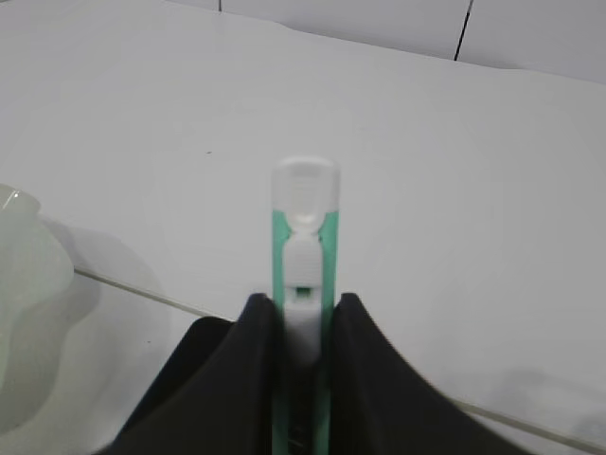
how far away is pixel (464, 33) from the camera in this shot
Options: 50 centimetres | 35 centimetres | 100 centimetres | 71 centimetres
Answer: 71 centimetres
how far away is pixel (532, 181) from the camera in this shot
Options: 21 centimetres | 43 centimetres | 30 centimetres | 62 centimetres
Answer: 43 centimetres
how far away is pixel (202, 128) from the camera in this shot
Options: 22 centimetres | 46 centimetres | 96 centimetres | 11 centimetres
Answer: 46 centimetres
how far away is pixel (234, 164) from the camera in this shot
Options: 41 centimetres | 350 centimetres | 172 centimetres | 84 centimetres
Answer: 41 centimetres
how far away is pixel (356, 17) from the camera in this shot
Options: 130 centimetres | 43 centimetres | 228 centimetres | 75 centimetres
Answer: 75 centimetres
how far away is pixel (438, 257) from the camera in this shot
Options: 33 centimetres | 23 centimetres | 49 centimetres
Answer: 33 centimetres
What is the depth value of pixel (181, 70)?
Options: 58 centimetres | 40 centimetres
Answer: 58 centimetres
